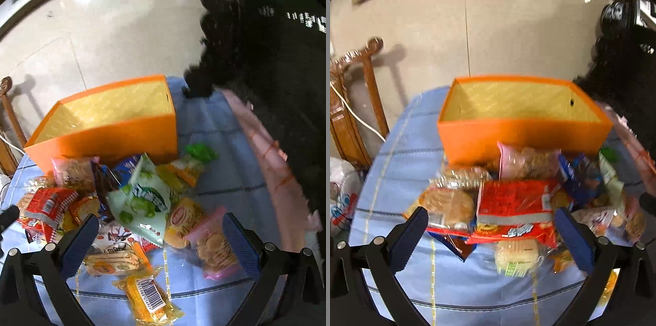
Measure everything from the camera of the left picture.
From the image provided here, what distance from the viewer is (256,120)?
37.6 cm

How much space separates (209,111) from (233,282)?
0.41 meters

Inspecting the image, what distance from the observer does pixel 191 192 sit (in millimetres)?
270

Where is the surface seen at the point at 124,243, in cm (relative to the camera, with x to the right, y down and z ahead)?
(-5.1, 10.7, 18.1)

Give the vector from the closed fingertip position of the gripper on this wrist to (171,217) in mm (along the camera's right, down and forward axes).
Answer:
(12, 30, 71)

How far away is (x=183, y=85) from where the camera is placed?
0.48 m

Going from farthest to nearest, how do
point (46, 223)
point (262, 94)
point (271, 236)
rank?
point (262, 94) → point (271, 236) → point (46, 223)

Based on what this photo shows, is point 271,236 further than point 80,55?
No

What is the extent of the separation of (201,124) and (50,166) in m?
0.39

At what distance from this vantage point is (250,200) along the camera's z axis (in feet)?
0.81

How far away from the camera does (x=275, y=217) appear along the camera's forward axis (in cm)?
21.8

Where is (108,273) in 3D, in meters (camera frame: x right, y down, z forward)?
(-0.080, 0.161, 0.173)

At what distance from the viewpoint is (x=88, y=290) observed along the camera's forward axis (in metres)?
0.17

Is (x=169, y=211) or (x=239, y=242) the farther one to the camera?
(x=169, y=211)

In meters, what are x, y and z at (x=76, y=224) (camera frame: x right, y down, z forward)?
(-0.137, 0.096, 0.202)

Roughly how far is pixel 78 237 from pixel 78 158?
0.24 metres

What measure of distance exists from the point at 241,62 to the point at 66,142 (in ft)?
1.72

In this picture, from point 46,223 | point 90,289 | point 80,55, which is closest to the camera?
point 46,223

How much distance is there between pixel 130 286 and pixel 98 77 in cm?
60.9

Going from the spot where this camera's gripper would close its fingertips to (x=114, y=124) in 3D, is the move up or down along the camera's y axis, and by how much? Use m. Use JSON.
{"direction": "up", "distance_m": 0.104}

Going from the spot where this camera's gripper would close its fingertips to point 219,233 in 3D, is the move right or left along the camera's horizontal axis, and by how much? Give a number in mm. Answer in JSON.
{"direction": "right", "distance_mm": 81}

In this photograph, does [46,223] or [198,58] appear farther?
[198,58]

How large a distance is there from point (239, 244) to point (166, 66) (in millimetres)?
551

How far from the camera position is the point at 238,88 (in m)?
0.38

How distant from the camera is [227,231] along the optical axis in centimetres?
9.6

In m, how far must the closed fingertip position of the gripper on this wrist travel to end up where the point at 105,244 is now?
0.11

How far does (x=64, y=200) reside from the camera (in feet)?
0.61
